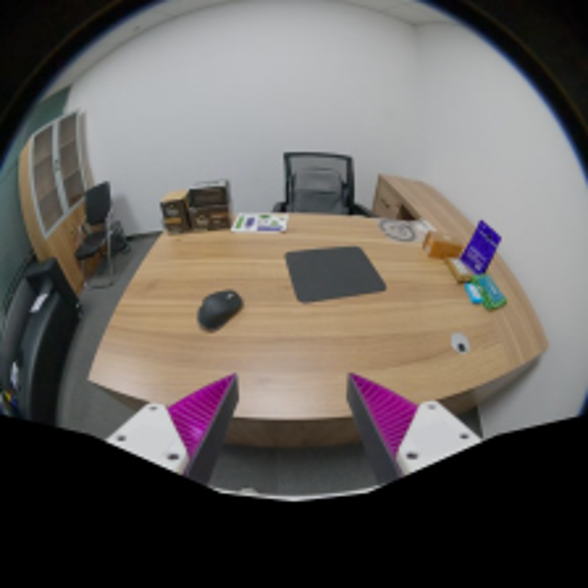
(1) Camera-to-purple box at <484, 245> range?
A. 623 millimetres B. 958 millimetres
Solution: A
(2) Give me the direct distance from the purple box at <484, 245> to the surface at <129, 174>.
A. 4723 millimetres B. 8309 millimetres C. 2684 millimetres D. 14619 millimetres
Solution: C
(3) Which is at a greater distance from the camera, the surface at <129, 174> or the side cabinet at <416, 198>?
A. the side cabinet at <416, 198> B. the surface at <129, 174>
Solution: B
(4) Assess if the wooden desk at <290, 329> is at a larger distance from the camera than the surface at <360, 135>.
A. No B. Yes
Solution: A
